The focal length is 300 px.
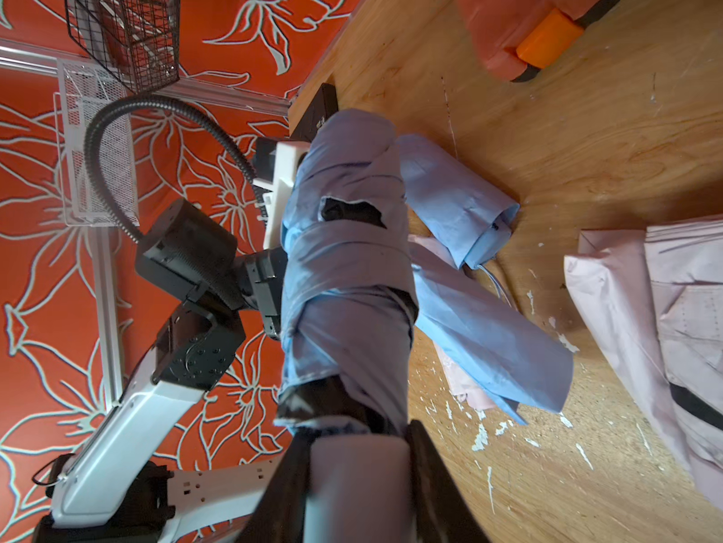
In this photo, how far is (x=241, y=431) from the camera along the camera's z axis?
0.807 m

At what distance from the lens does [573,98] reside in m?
0.247

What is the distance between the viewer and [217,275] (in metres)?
0.303

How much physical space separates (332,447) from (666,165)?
272 millimetres

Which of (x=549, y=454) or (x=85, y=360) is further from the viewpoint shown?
(x=85, y=360)

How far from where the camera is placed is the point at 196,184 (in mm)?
745

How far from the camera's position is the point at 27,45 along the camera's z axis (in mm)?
564

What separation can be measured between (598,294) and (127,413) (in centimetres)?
44.0

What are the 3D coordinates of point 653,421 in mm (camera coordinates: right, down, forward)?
(200, 95, 210)

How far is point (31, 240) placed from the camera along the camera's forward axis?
0.594 metres

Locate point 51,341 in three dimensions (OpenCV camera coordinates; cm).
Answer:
(-62.0, 13.0, 60.9)

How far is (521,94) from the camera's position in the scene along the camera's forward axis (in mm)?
283

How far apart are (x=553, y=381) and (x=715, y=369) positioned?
8.0 cm

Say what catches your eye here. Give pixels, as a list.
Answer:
- light blue pleated folding umbrella [346, 264]

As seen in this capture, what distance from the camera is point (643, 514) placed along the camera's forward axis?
233 millimetres

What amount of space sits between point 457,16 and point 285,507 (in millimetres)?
432

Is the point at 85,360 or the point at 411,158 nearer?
the point at 411,158

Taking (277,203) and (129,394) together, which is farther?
(129,394)
